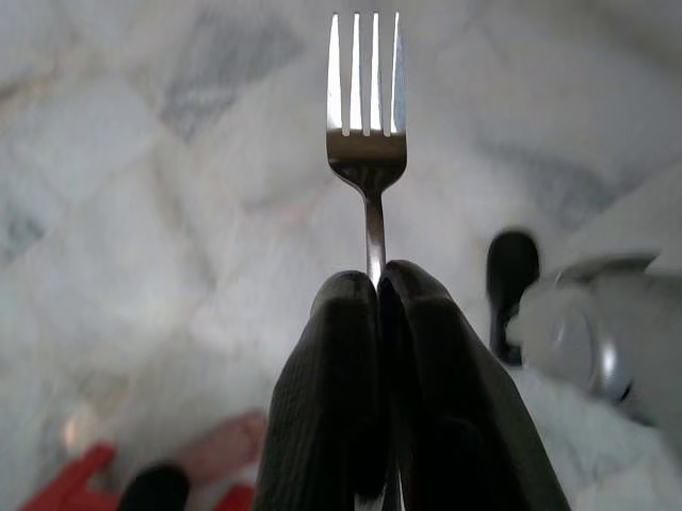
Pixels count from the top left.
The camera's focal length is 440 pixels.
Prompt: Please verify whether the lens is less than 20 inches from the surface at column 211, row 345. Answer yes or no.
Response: No.

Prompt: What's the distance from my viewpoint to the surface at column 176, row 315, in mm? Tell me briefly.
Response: Measured from the camera, the surface at column 176, row 315 is 724 millimetres away.

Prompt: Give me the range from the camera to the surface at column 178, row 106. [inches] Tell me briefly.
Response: The camera sees the surface at column 178, row 106 at a depth of 28.0 inches.

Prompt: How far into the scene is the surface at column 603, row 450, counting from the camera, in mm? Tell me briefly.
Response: In camera coordinates, the surface at column 603, row 450 has a depth of 599 millimetres.

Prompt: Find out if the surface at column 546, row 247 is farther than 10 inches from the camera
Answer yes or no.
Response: Yes.

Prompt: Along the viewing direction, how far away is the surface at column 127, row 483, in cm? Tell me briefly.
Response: Along the camera's viewing axis, the surface at column 127, row 483 is 76.9 centimetres out.

